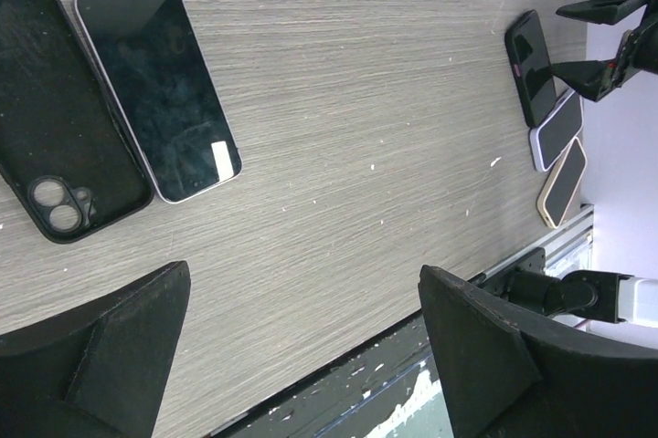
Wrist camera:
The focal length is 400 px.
Along the gripper's pointing direction, the phone case at x=4, y=55 lies ahead of the fingertips by 13.9 centimeters.
To grasp the phone case at x=4, y=55, the jaws have to slide left.
